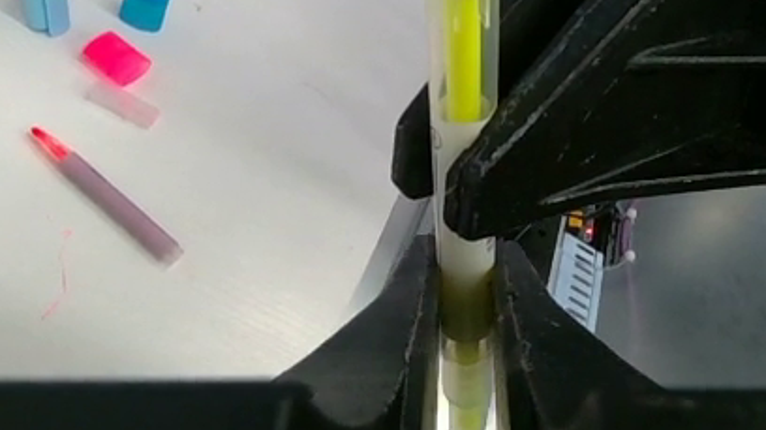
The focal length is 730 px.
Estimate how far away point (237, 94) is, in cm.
48.9
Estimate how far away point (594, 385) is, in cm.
7.9
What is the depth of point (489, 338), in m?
0.13
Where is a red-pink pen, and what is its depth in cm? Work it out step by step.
Pixel: (94, 186)
Edges: (31, 129), (176, 258)
Apparent size = √((176 - 31)² + (258 - 129)²) = 194 px
True size ≈ 10.6 cm
Distance = focal length · true size / apparent size = 730 · 10.6 / 194 = 39.9 cm
